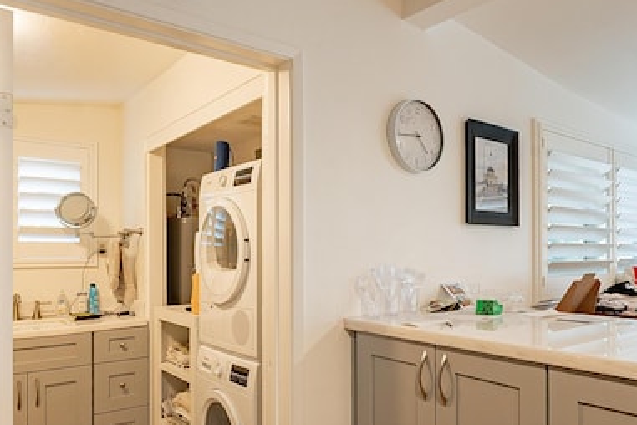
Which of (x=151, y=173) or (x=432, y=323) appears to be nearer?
(x=432, y=323)

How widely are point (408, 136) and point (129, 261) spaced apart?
225cm

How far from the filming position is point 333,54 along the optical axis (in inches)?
81.3

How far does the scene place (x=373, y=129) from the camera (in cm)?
215

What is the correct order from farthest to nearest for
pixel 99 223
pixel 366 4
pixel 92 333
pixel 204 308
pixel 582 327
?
pixel 99 223, pixel 92 333, pixel 204 308, pixel 366 4, pixel 582 327

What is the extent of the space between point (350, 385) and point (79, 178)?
102 inches

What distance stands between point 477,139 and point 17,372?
2.59 meters

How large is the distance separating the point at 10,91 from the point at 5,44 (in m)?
0.14

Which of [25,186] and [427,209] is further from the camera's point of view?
[25,186]

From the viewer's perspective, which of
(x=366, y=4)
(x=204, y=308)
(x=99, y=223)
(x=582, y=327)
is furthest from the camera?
(x=99, y=223)

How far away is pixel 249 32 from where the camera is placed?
186cm

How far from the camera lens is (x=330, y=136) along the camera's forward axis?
2.03 metres

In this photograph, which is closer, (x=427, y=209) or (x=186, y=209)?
(x=427, y=209)

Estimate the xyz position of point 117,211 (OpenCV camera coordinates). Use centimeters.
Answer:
(-135, 0, 384)

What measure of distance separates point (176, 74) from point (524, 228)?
204cm

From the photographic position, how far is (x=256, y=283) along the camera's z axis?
2161 millimetres

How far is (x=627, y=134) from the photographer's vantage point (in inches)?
141

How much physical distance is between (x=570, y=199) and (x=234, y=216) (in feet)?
6.55

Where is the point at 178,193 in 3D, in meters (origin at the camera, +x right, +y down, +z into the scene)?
(-0.92, -0.12, 3.69)

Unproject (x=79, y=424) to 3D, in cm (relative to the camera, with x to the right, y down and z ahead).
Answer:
(-129, 116, 301)

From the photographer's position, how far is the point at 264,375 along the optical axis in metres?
2.05

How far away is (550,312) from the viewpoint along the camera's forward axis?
2.23m

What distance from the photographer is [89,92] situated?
3.49 m
